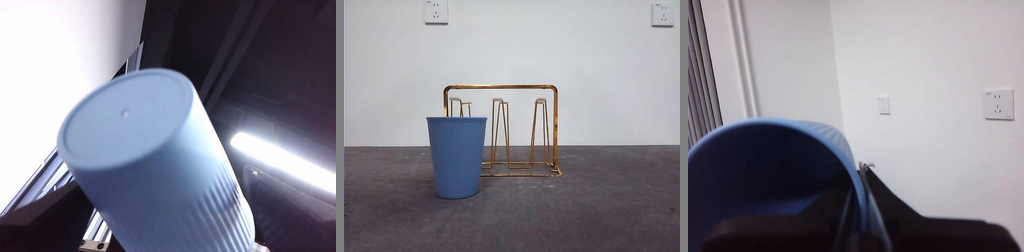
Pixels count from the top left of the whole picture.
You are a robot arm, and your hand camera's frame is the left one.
20 cm: is the light blue ribbed cup at column 158, row 174 farther than that from the camera? Return a boolean. False
At what distance from the camera does the spot at column 16, row 94 appear? 94.9 cm
Let me know the depth of the spot at column 133, row 16. 186.3 cm
is the spot at column 90, row 21 closer than 200 cm to the camera
Return a boolean. True
What's the depth to the spot at column 147, row 195? 8.7 cm
I'd like the distance from the camera to the spot at column 258, row 204. 11.3 cm
dist the light blue ribbed cup at column 158, row 174 to the spot at column 16, row 94? 107.0 cm
What's the distance from my viewpoint to the spot at column 292, row 221? 8.8 cm
